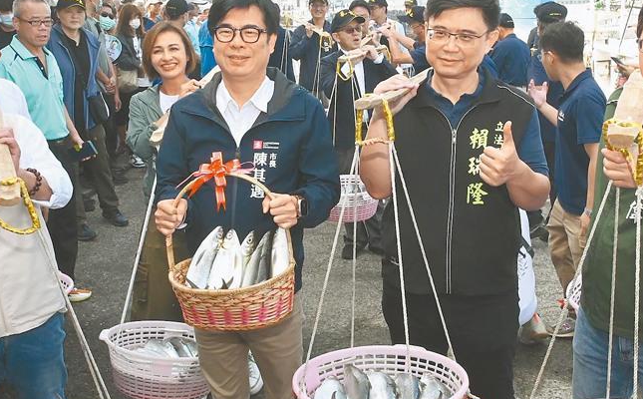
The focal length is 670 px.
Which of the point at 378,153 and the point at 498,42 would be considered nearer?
the point at 378,153

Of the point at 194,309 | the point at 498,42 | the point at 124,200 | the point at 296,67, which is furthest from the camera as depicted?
the point at 296,67

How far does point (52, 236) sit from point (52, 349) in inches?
99.1

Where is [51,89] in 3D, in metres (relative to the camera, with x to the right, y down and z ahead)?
(-2.24, -0.91, 5.68)

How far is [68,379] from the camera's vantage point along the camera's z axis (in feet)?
15.8

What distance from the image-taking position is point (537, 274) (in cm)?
643

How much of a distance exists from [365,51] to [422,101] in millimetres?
2103

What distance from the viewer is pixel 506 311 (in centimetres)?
295

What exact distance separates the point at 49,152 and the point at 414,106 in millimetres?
1663

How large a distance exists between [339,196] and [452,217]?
1.75 ft

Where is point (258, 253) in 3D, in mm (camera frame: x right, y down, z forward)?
(-267, 233, 2870)

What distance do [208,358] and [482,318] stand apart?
1.24 metres

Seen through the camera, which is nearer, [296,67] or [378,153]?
[378,153]

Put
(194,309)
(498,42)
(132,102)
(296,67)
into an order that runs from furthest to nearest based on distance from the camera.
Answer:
(296,67)
(498,42)
(132,102)
(194,309)

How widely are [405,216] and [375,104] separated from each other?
1.87ft

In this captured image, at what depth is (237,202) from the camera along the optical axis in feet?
9.73

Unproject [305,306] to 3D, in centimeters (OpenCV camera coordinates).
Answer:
(-14, 95, 590)

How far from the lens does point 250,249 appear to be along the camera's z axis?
2898mm

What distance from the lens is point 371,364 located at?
307 cm

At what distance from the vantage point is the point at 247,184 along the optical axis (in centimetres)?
297

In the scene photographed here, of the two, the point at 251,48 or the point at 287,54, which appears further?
the point at 287,54

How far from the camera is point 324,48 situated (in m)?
8.06

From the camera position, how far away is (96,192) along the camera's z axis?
8572 mm
